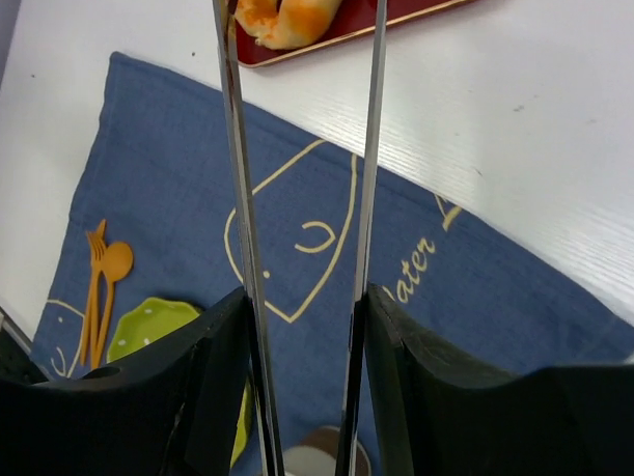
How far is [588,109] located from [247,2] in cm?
28.2

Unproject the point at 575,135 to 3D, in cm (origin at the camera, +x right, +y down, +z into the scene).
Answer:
(17.0, -6.8, 26.5)

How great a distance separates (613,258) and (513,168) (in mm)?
85

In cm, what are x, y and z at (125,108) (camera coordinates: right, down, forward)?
(-21.2, -14.4, 45.3)

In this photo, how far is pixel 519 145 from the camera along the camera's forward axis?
0.918ft

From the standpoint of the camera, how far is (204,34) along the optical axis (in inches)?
15.95

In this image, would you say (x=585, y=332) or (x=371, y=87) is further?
(x=371, y=87)

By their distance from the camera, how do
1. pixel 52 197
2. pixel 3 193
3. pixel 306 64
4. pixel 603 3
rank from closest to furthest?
pixel 603 3, pixel 306 64, pixel 52 197, pixel 3 193

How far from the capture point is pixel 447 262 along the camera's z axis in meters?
0.301

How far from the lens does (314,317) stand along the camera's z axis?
35.3 cm

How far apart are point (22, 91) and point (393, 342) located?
0.665m

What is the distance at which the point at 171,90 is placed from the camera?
1.384ft

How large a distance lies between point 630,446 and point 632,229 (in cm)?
28.4

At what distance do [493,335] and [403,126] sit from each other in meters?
0.169

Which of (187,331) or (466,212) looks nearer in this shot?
(187,331)

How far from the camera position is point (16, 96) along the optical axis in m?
0.565

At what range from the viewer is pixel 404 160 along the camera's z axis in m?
0.318

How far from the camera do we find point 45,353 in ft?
1.780

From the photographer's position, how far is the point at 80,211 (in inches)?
19.55

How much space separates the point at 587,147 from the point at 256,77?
275 mm

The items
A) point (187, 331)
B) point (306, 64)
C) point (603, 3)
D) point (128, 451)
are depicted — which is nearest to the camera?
point (128, 451)

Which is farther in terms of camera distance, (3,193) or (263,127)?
(3,193)

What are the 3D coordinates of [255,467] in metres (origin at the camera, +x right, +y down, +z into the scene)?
(-0.058, 0.217, 0.386)
